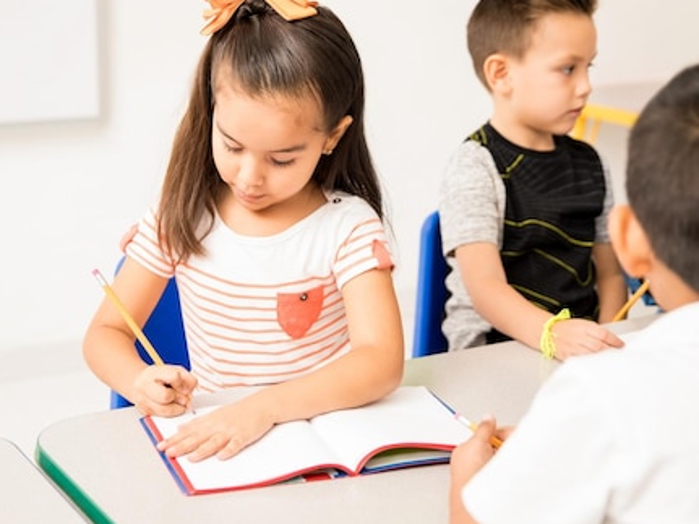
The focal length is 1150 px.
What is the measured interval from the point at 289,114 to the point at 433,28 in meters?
1.95

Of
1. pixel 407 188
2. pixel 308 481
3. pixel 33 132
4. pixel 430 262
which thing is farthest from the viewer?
pixel 407 188

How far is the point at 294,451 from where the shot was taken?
4.06 feet

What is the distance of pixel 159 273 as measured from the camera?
5.23 ft

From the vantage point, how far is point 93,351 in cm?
150

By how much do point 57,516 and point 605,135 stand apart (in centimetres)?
305

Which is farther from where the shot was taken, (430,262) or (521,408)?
(430,262)

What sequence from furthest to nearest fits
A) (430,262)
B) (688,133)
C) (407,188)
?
(407,188) → (430,262) → (688,133)

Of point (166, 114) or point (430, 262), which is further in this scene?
point (166, 114)

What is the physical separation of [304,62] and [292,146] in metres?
0.11

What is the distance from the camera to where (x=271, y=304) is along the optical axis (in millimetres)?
1588

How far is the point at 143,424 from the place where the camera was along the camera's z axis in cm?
130

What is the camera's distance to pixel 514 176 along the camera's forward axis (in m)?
1.95

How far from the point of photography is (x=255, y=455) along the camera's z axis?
123 cm

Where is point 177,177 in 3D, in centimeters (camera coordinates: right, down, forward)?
(-24, -12, 158)

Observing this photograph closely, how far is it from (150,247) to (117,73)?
139 centimetres

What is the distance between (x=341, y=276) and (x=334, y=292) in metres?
0.07

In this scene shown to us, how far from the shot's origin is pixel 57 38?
270 centimetres

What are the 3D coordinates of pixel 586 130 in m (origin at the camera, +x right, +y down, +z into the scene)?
(0.77, -0.43, 3.77)

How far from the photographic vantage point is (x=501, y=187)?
1935mm

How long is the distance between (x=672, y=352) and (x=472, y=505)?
192mm

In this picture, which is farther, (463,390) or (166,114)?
(166,114)

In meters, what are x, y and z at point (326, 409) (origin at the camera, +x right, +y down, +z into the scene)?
(-0.03, 0.17, 1.34)
